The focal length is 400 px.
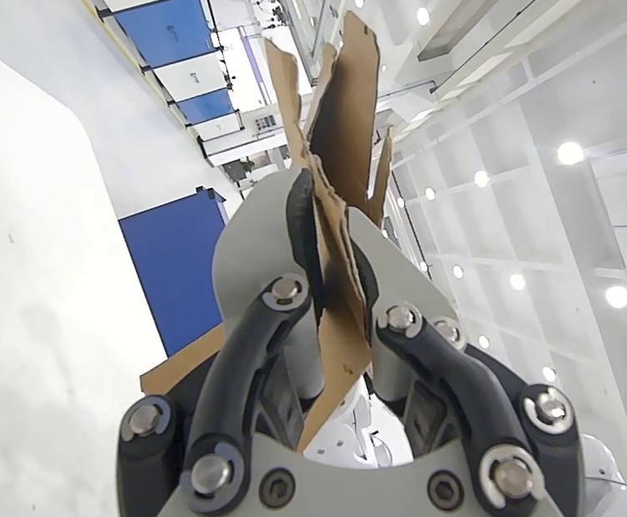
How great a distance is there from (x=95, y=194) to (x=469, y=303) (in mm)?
6729

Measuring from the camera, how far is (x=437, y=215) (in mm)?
6556

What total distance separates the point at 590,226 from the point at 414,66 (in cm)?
290.9

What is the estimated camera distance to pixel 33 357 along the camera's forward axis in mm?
388

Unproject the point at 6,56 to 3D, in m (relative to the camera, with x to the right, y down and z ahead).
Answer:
(-1.471, -0.953, 1.875)

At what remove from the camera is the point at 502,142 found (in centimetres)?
450.7

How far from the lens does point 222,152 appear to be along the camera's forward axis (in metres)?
6.58

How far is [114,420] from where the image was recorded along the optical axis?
0.49 m

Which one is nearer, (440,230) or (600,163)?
(600,163)

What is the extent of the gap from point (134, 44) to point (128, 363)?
195.92 inches

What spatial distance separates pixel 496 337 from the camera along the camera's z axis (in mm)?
6207

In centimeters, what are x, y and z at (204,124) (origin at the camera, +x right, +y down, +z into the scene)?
(-175.8, -215.7, 638.4)

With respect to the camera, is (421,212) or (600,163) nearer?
(600,163)

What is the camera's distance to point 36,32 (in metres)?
2.28

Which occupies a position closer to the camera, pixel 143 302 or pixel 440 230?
pixel 143 302

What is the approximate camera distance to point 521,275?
16.692 ft

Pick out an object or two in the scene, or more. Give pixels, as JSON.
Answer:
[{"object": "brown corrugated cardboard carton", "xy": [339, 114]}]

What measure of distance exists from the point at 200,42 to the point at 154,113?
104.4 cm
